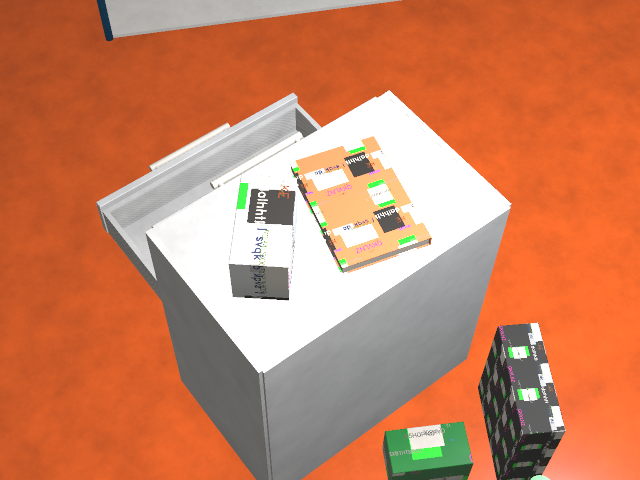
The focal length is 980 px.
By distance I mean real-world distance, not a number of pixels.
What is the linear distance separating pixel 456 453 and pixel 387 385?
143 millimetres

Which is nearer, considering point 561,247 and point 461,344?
point 461,344

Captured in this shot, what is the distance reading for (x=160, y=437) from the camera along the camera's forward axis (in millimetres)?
1528

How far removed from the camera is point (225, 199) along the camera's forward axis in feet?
4.148

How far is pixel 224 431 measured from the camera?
1.500 metres

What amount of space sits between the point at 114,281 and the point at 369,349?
1.899 ft

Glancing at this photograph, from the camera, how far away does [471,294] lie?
1400 millimetres

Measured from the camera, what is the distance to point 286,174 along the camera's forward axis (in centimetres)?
128.8

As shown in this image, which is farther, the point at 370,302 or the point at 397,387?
the point at 397,387

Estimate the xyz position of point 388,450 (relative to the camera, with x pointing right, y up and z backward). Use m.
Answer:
(0.101, -0.310, -1.450)

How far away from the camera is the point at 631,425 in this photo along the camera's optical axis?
154.7 centimetres

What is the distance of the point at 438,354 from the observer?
149.7cm

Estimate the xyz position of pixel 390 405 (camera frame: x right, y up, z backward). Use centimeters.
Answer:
(10.9, -25.6, -152.1)

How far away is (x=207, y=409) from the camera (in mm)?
1523

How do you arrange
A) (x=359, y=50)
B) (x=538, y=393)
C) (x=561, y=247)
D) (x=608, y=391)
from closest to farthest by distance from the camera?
1. (x=538, y=393)
2. (x=608, y=391)
3. (x=561, y=247)
4. (x=359, y=50)

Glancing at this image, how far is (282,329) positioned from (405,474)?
405mm

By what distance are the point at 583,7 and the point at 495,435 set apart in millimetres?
1028
